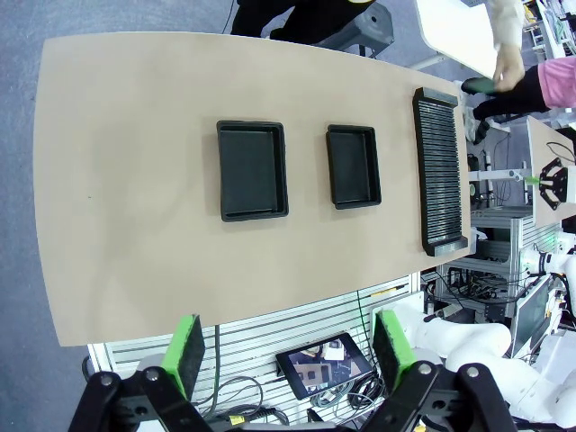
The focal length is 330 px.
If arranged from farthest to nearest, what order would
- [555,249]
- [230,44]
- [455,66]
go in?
[455,66]
[555,249]
[230,44]

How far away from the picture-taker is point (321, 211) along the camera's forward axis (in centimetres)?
72.2

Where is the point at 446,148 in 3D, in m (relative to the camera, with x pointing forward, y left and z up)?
(0.891, -0.484, 0.220)

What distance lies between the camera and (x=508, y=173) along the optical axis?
1535mm

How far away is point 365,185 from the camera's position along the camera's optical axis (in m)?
0.774

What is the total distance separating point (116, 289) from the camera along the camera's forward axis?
20.86 inches

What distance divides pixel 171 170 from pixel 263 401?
0.684 metres

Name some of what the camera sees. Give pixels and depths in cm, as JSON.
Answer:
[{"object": "long black ribbed rack", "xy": [441, 171], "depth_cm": 88.2}]

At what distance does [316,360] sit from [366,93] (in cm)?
72.7

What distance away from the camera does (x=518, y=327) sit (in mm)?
1494

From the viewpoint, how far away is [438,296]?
207.8 cm

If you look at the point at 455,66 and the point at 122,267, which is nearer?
the point at 122,267

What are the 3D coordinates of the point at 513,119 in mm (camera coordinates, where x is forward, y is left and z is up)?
(2687, -2354, 1053)

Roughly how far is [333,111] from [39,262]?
1331mm

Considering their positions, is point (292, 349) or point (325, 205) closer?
point (325, 205)

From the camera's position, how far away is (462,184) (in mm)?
963

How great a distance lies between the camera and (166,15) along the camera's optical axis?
1.297 meters

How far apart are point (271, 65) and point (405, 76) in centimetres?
42.6
